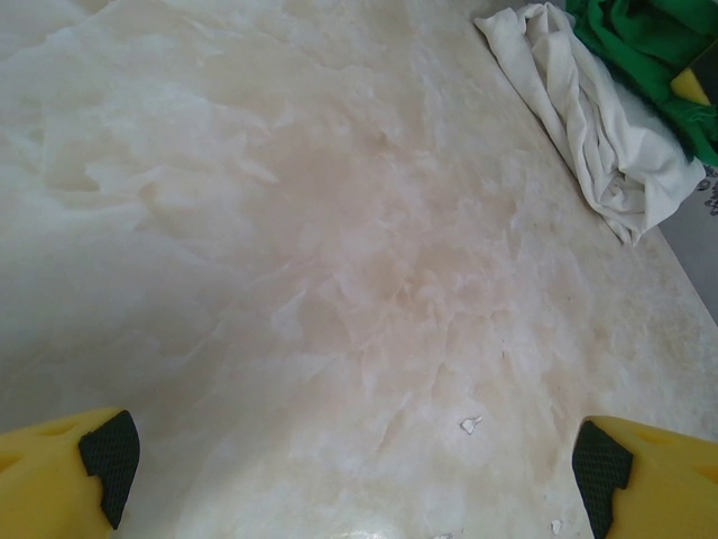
To get the green cloth at (646,39) straight ahead of the gripper, up or down in its camera view?

Up.

Is the green cloth at (646,39) on the gripper's right or left side?

Right.

Depth of the green cloth at (646,39) from the viewer?

13.6 inches.

